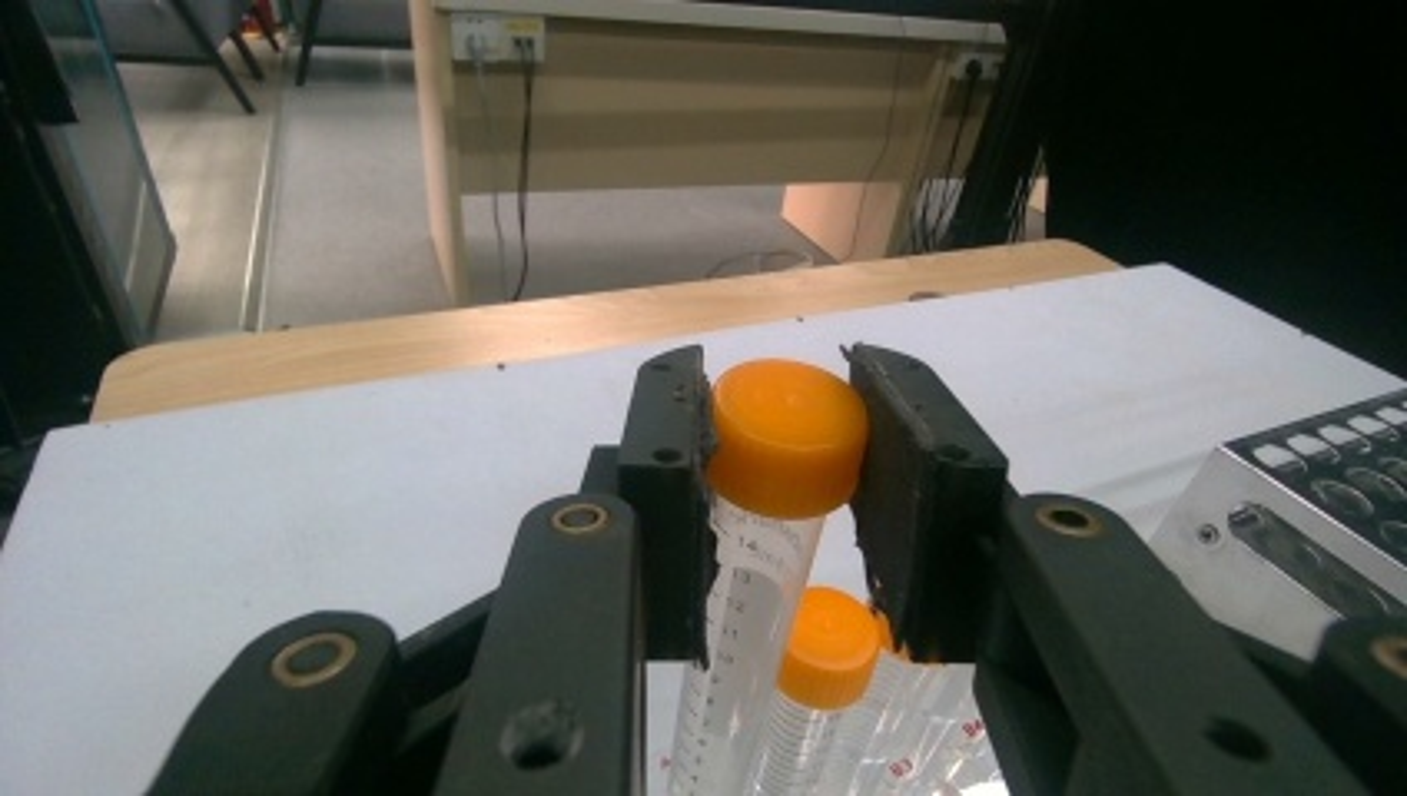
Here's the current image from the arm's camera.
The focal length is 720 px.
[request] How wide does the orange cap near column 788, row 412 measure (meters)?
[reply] ~0.020 meters
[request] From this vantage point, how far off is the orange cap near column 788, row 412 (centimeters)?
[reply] ~10.1 centimeters
